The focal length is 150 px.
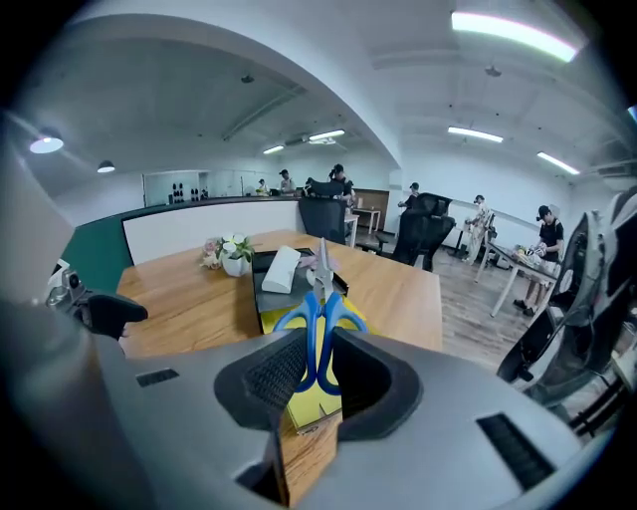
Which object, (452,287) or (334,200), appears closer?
(334,200)

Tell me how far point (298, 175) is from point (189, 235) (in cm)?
610.4

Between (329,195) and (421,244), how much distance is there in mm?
876

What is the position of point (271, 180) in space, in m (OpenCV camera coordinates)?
(-2.063, -3.128, 5.776)

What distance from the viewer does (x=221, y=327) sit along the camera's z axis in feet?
0.900

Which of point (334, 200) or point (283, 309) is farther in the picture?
point (334, 200)

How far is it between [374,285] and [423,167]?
4587 millimetres

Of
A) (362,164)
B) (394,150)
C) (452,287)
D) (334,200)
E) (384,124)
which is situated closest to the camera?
(334,200)

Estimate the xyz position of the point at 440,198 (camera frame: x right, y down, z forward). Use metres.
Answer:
(0.895, -0.424, 0.915)

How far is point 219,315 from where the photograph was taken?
0.303m

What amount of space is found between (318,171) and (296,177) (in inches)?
43.66

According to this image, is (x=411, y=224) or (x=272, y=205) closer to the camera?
(x=272, y=205)

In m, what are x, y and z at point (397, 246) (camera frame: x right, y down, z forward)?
(0.675, -0.079, 1.236)

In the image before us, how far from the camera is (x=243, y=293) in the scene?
0.390 meters

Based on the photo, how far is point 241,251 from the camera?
423 millimetres

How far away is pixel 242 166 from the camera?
4.954 metres

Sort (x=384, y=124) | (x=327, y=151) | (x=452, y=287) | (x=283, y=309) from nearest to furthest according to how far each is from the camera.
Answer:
(x=283, y=309) < (x=452, y=287) < (x=384, y=124) < (x=327, y=151)

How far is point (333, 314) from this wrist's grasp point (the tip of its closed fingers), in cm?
1.9

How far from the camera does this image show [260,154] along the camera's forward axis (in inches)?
207.34

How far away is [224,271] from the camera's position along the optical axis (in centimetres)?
48.1

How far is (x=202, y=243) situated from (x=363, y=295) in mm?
796

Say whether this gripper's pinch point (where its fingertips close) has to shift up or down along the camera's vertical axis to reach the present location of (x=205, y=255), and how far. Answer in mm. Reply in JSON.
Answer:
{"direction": "up", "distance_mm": 53}

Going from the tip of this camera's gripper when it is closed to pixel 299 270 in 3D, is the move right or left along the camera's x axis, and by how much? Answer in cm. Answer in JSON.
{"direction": "left", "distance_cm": 5.1}

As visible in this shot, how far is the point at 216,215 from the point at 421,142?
4.998 metres

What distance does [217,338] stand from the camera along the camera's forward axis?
24.7 centimetres

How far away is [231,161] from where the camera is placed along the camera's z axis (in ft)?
15.173

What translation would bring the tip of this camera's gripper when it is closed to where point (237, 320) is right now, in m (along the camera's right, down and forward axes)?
(-0.180, 0.093, 0.193)
